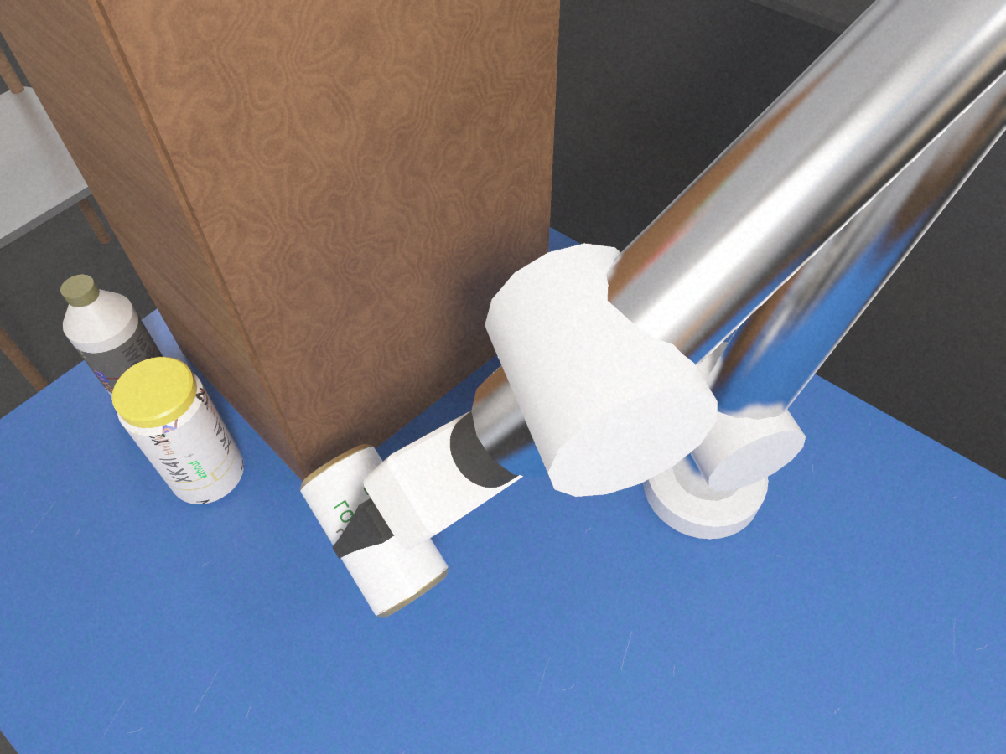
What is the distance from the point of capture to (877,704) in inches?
25.64

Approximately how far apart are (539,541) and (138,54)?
0.517 m

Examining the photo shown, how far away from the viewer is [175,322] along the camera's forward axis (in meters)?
0.778

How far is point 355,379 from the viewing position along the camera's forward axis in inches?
27.66

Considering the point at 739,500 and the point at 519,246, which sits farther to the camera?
the point at 519,246

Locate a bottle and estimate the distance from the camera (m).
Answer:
(105, 330), 0.756 m

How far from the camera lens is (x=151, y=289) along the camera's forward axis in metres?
0.769

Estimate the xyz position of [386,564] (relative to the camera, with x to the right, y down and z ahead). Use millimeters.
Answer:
(-87, 139, 582)

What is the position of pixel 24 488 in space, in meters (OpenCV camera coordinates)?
(-0.476, 0.111, 0.781)

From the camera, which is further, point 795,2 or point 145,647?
point 795,2

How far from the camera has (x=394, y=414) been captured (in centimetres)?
78.9

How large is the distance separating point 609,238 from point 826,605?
2.326ft

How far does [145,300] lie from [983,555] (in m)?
1.886

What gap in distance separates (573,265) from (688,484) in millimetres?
394

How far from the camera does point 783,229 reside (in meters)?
0.353

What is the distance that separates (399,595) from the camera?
580 mm

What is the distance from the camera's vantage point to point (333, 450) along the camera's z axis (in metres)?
0.747
